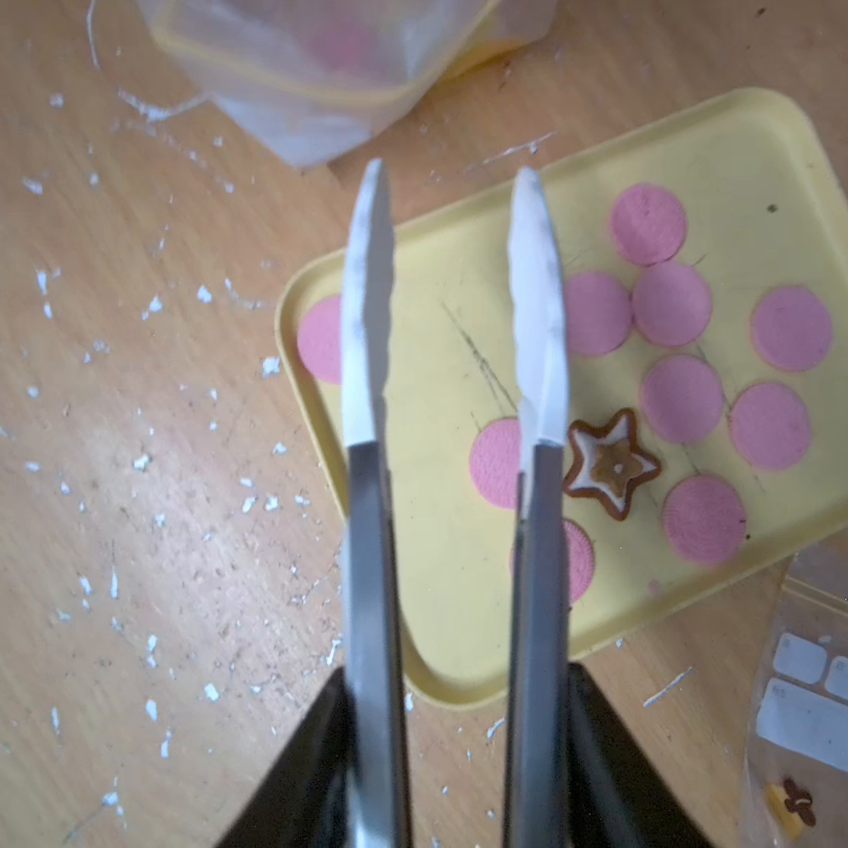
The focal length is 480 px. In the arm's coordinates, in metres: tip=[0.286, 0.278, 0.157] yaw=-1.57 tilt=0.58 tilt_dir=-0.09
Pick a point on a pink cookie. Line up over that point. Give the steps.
Pink cookie: at (680, 386)
Going straight down, the gripper lands at: (431, 563)
Offset right in the image: about 0.131 m
Offset up in the image: about 0.086 m
Image right, in the arm's axes = (cos(yaw), sin(yaw)) = (cos(-1.57), sin(-1.57)) = (0.001, -1.000)
Image up, in the arm's axes = (-sin(yaw), cos(yaw)) = (1.000, 0.001)
Move = offset right * image right + offset up * image up = 0.131 * (0.001, -1.000) + 0.086 * (1.000, 0.001) = (0.086, -0.131) m
Target = tip + move = (0.286, 0.278) + (0.086, -0.131) = (0.372, 0.147) m
Distance to move = sqrt(0.086^2 + (-0.131)^2) = 0.157 m
Lined up already (within 0.02 m)? 0.157 >= 0.02, so no
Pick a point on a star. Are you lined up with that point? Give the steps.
Star: at (610, 466)
Going straight down, the gripper lands at: (431, 563)
Offset right in the image: about 0.086 m
Offset up in the image: about 0.046 m
Image right, in the arm's axes = (cos(yaw), sin(yaw)) = (cos(-1.57), sin(-1.57)) = (0.001, -1.000)
Image up, in the arm's axes = (-sin(yaw), cos(yaw)) = (1.000, 0.001)
Move = offset right * image right + offset up * image up = 0.086 * (0.001, -1.000) + 0.046 * (1.000, 0.001) = (0.046, -0.086) m
Target = tip + move = (0.286, 0.278) + (0.046, -0.086) = (0.332, 0.192) m
Distance to move = sqrt(0.046^2 + (-0.086)^2) = 0.098 m
Lined up (within 0.02 m)? 0.098 >= 0.02, so no
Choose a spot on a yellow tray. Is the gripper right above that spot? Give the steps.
Yellow tray: at (737, 154)
Going straight down, the gripper lands at: (431, 563)
Offset right in the image: about 0.169 m
Offset up in the image: about 0.211 m
Image right, in the arm's axes = (cos(yaw), sin(yaw)) = (cos(-1.57), sin(-1.57)) = (0.001, -1.000)
Image up, in the arm's axes = (-sin(yaw), cos(yaw)) = (1.000, 0.001)
Move = offset right * image right + offset up * image up = 0.169 * (0.001, -1.000) + 0.211 * (1.000, 0.001) = (0.211, -0.169) m
Target = tip + move = (0.286, 0.278) + (0.211, -0.169) = (0.497, 0.109) m
Distance to move = sqrt(0.211^2 + (-0.169)^2) = 0.270 m
Lined up (within 0.02 m)? 0.270 >= 0.02, so no
